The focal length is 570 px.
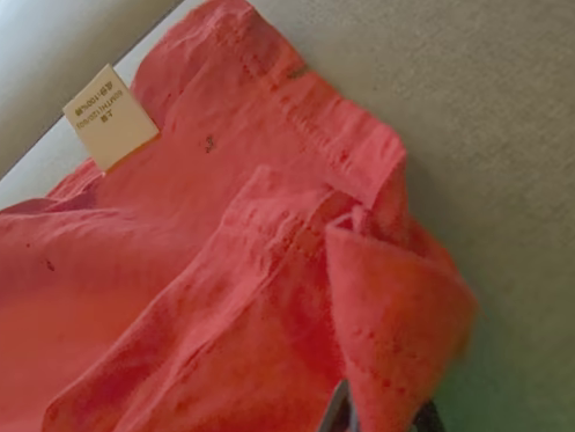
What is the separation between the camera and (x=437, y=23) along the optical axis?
17.8 centimetres

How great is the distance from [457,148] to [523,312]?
0.161 feet

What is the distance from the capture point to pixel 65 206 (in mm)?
226

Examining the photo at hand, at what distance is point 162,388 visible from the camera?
131mm

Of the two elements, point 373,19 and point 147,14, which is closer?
point 373,19

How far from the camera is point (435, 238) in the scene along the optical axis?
12.9 cm

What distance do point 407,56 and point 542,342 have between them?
103 mm

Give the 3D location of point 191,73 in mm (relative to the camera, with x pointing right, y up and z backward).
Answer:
(-32, 49, -216)

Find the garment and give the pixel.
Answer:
[117, 341]

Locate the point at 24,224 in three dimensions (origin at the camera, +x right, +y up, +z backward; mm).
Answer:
(-91, -4, -216)

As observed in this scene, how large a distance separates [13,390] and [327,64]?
0.474 feet

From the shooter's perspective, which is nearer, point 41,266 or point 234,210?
point 234,210

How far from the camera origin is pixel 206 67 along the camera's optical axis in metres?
0.212

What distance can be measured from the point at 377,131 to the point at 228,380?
2.83 inches

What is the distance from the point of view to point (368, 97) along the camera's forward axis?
0.175 metres

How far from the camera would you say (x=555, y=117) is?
0.426 feet

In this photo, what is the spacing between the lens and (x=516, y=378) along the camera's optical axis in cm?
10.3
